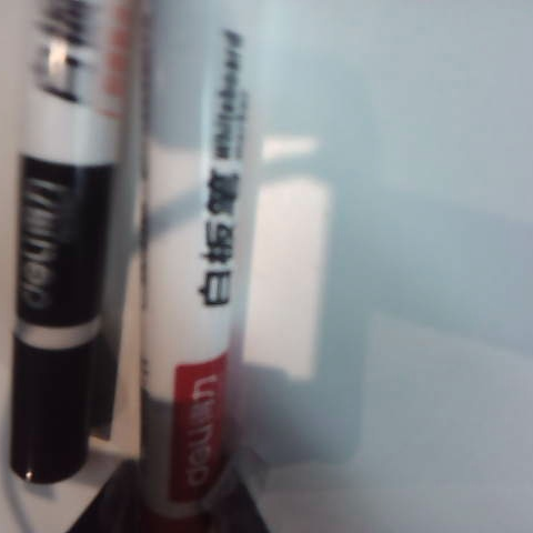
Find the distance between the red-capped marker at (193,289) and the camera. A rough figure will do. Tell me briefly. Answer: Around 8 cm.
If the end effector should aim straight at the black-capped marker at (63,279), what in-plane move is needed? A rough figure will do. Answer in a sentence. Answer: The offset is 2 cm left and 4 cm up.
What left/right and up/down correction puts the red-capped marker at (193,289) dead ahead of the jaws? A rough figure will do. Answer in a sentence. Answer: Translate 0 cm right and 4 cm up.
